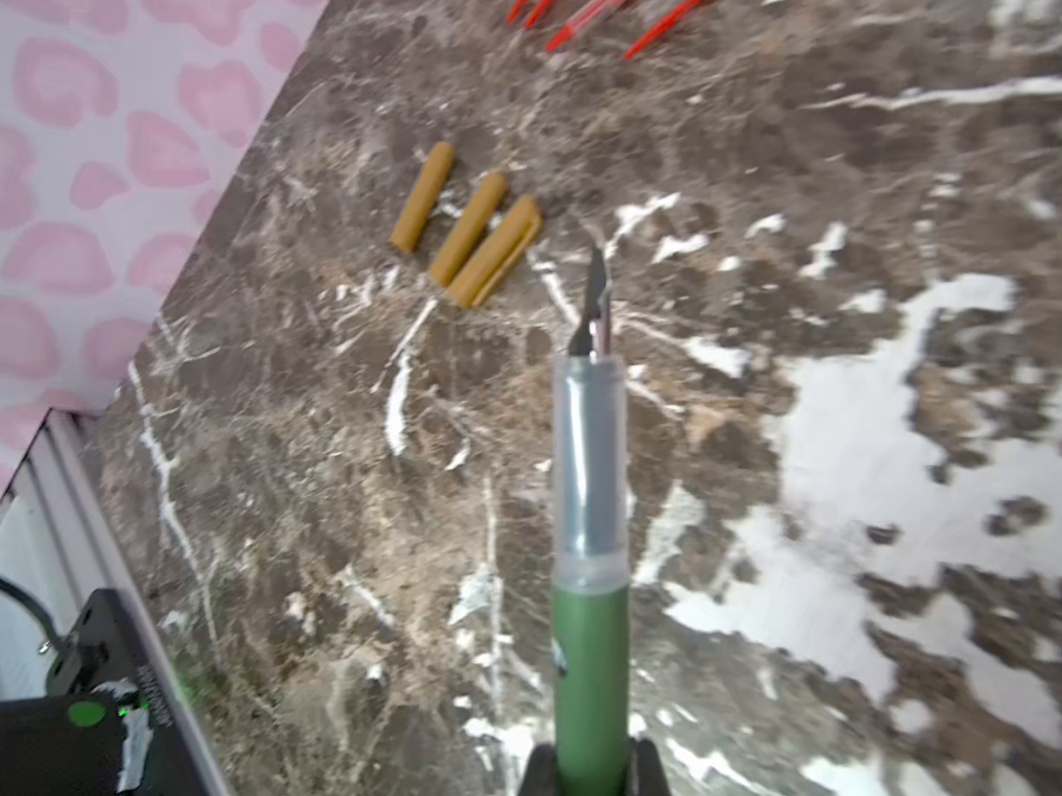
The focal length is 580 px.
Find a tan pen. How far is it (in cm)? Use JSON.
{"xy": [411, 223], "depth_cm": 30.8}
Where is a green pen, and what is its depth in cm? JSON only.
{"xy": [587, 529], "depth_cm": 8.0}
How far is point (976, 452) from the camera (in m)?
0.166
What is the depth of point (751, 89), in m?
0.236
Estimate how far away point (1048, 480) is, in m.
0.157
